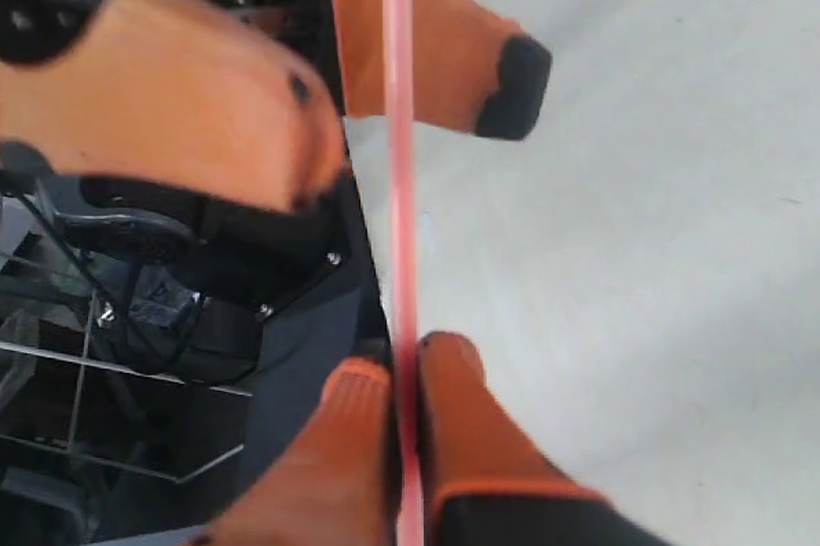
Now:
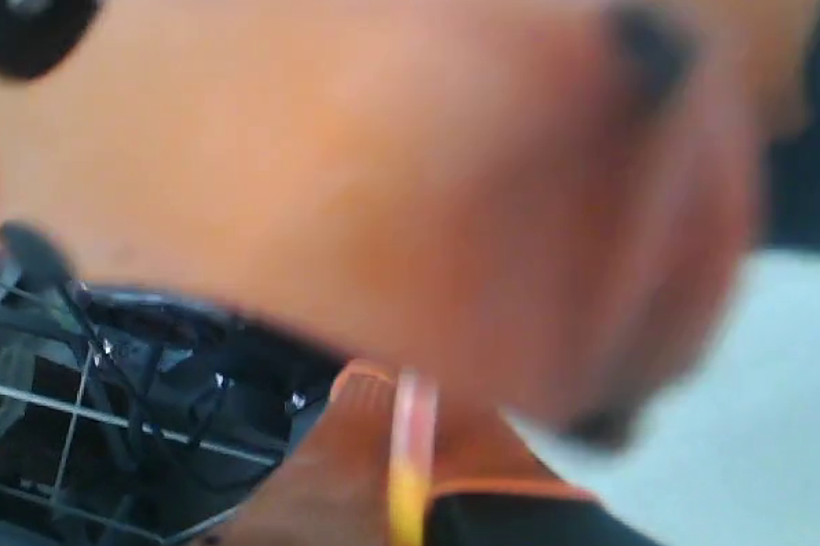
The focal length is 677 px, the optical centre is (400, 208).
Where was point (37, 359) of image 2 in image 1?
[41, 323]
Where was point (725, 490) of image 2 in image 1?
[608, 338]
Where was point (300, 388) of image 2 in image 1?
[267, 301]
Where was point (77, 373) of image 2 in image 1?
[81, 333]
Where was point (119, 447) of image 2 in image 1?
[126, 398]
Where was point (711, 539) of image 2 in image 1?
[597, 377]
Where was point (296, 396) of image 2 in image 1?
[264, 307]
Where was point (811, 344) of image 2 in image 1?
[678, 213]
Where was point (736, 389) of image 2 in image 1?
[620, 257]
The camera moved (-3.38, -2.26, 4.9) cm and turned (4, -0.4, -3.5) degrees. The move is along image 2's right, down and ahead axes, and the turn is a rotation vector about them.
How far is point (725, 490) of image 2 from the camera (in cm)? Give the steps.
Same point in image 1: (608, 338)
Lens distortion: small
Corrected for the turn = (608, 338) rotated by (-4, 0.4, 3.5) degrees = (607, 401)
Shift in x = 607 - 725 = -118 px
Pixels from centre = 607 - 400 = 207 px
Depth = (focal length · move right - pixels from centre · move ahead) / shift = (677 · (-3.38) - 207 · 4.9) / (-118) = (-2288.26 - 1014.3) / (-118) = -3302.56 / (-118) = 28.0 cm
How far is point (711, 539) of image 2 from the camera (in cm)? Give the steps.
Same point in image 1: (597, 377)
Lens distortion: small
Corrected for the turn = (597, 377) rotated by (-4, 0.4, 3.5) degrees = (594, 441)
Shift in x = 594 - 711 = -117 px
Pixels from centre = 594 - 400 = 194 px
Depth = (focal length · move right - pixels from centre · move ahead) / shift = (677 · (-3.38) - 194 · 4.9) / (-117) = (-2288.26 - 950.6) / (-117) = -3238.86 / (-117) = 27.7 cm
